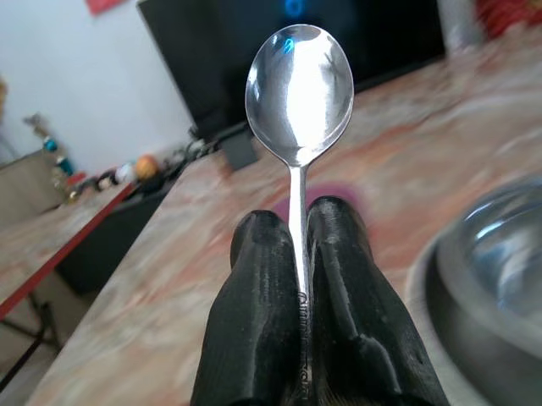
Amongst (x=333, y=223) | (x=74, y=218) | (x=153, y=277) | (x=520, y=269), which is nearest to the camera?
(x=333, y=223)

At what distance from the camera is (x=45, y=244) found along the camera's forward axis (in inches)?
29.93

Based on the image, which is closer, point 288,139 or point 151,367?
point 288,139

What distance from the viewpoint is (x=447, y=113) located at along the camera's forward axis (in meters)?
0.513

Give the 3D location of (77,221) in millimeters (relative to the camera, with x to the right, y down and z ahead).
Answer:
(-476, 44, 832)

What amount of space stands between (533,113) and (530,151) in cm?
10.5

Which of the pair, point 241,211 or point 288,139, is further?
point 241,211

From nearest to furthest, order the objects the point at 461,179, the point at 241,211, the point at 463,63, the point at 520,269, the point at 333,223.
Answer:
the point at 333,223
the point at 520,269
the point at 461,179
the point at 241,211
the point at 463,63

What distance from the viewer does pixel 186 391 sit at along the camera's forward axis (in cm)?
24.8

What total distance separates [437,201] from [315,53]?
0.255m

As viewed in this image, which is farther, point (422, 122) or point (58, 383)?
point (422, 122)

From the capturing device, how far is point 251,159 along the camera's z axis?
2.229 ft

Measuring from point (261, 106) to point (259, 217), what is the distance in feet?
0.174

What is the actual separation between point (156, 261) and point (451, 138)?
1.379 ft

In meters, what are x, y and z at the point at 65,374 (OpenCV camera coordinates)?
(-0.197, 0.163, 0.323)

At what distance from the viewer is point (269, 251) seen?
76 mm

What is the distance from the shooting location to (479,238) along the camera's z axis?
0.196m

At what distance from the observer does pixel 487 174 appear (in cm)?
33.4

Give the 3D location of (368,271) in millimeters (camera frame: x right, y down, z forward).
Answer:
(19, 14, 68)

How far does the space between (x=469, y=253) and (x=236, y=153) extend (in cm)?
53.4

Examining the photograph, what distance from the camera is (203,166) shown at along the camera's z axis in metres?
0.824

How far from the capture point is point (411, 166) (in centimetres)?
41.2

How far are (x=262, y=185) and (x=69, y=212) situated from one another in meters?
0.674
